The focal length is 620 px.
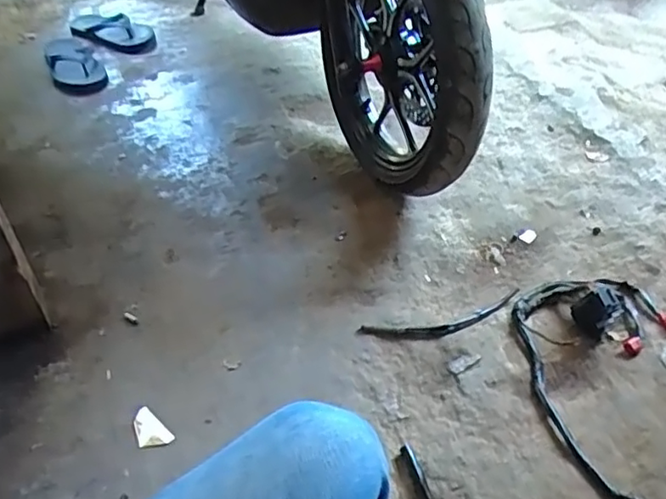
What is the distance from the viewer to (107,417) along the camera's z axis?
869 mm

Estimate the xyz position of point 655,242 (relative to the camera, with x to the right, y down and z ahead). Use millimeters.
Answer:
(575, -13, 1107)

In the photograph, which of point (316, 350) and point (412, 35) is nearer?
point (316, 350)

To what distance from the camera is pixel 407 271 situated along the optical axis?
1085mm

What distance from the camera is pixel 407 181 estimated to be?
1.080 m

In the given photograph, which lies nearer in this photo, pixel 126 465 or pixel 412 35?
pixel 126 465

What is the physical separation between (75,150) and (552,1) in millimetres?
1409

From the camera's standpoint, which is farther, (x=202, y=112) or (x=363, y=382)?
(x=202, y=112)

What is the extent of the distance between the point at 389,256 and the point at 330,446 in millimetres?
694

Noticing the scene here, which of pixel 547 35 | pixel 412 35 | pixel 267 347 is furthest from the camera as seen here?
pixel 547 35

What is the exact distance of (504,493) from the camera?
79.4 centimetres

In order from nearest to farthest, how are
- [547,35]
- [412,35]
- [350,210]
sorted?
[412,35] < [350,210] < [547,35]

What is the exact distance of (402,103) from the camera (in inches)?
45.65

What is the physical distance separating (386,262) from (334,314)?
14.6 centimetres

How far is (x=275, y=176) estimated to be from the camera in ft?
4.103

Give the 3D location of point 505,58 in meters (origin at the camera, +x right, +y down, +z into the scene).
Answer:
(0.426, -0.474, 1.537)

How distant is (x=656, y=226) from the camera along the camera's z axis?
1132mm

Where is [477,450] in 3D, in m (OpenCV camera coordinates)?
(0.196, 0.271, 0.840)

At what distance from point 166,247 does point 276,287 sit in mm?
237

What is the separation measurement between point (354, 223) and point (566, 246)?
0.384 metres

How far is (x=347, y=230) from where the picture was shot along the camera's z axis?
1.136 metres

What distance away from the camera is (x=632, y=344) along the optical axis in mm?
953

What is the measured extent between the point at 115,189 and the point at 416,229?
609mm
